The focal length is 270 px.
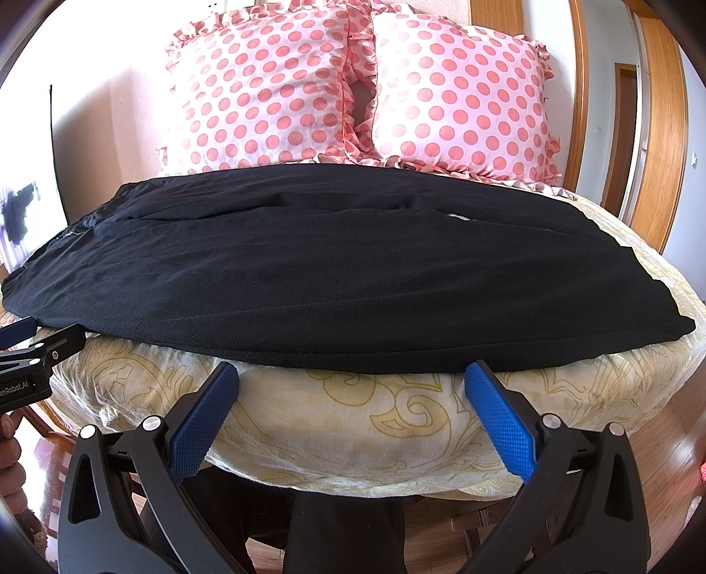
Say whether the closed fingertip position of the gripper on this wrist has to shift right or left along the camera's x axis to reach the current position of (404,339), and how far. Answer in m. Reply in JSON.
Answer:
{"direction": "right", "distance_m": 0.021}

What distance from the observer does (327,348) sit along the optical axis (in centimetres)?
11.2

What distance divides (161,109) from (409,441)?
2.852 feet

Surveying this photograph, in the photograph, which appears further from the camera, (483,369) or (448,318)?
(448,318)

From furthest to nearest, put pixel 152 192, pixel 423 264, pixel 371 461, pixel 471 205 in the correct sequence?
pixel 152 192 → pixel 471 205 → pixel 423 264 → pixel 371 461

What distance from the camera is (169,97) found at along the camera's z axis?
468mm

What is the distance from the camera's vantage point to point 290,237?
0.674ft

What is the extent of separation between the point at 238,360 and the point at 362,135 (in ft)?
1.686

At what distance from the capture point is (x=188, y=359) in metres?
0.111

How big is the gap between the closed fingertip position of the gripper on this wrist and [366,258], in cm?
7.4

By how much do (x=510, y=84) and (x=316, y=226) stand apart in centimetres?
49.3

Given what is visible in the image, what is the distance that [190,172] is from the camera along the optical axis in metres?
0.470

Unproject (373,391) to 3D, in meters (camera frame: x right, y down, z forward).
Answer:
(0.008, 0.040, 0.098)

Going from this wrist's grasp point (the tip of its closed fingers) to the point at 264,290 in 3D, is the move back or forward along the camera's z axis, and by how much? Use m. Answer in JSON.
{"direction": "forward", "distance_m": 0.022}

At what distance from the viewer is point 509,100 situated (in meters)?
0.361

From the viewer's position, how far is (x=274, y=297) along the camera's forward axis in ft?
0.479

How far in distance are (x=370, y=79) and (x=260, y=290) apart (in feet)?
1.764

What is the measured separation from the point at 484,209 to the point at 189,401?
11.38 inches

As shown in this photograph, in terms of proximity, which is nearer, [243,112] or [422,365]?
[422,365]

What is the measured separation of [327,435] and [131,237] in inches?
12.09

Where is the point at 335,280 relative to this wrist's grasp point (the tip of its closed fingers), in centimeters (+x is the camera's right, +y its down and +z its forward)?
(-1.2, -4.1, 3.1)

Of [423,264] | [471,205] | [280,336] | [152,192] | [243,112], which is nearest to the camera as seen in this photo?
[280,336]

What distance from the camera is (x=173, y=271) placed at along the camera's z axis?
17.1 centimetres

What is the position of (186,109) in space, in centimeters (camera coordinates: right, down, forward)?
(-36.2, -38.6, 41.4)

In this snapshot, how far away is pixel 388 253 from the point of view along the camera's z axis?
18.3 centimetres

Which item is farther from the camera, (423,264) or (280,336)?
(423,264)

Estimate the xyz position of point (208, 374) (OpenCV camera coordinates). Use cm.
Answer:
(-6.5, 3.9, 10.5)
